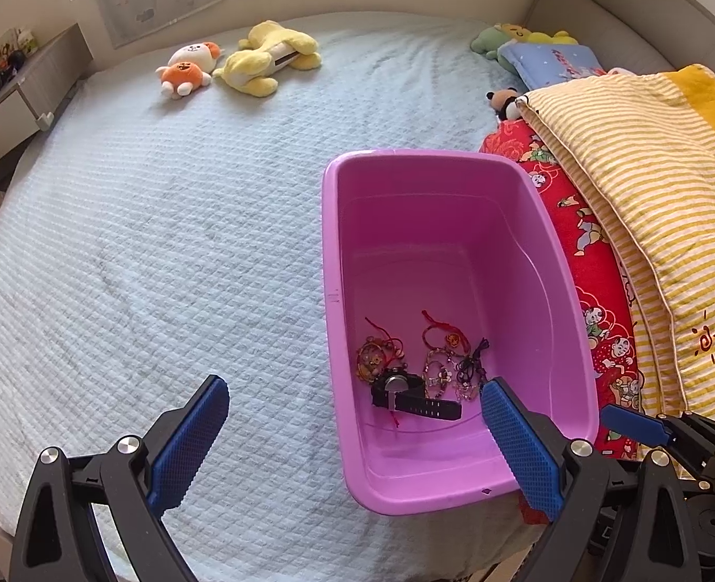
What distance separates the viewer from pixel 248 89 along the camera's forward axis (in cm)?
60.4

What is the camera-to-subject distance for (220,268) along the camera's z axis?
465 millimetres

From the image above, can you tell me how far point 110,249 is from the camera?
46.1 cm

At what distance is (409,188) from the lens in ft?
1.25

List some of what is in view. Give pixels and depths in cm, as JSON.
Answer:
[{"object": "pale blue quilted bed", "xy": [145, 252], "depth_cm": 46.8}]

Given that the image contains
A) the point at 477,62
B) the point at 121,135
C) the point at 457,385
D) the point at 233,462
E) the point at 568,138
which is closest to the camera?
the point at 568,138

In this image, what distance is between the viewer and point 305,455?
0.38 metres

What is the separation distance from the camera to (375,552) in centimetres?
32.8

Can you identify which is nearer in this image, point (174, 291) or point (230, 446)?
point (230, 446)

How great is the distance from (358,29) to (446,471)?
1.12 metres

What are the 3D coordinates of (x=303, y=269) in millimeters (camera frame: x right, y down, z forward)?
(-80, -32, 474)

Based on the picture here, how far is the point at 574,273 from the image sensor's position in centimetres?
30.3

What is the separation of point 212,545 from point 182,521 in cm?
5.5

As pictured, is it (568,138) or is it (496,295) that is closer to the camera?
(568,138)

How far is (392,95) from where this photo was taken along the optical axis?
25.26 inches

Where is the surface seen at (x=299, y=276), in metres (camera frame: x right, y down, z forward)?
(-0.085, -0.022, 0.469)

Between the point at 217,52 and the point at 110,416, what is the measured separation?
87.7cm

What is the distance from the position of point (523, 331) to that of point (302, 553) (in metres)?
0.42
